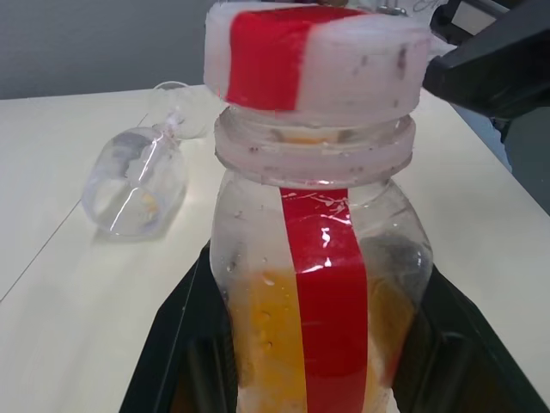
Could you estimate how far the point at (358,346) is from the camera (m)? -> 0.062
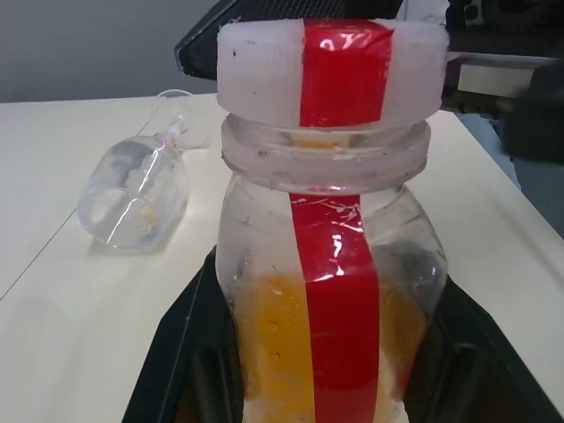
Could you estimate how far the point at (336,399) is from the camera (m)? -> 0.064
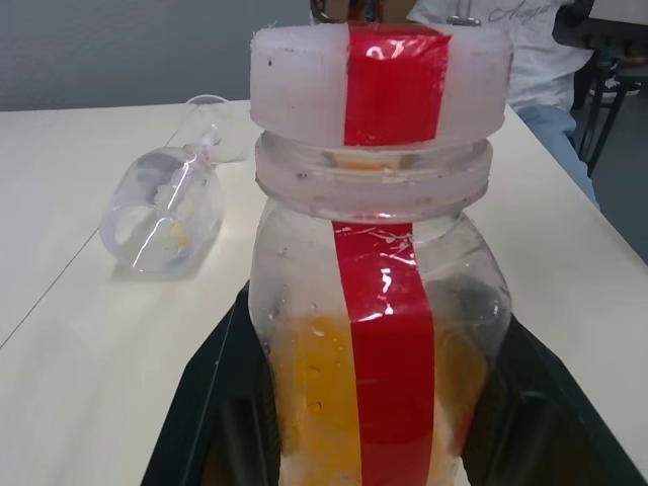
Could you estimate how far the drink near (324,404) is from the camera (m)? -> 0.063
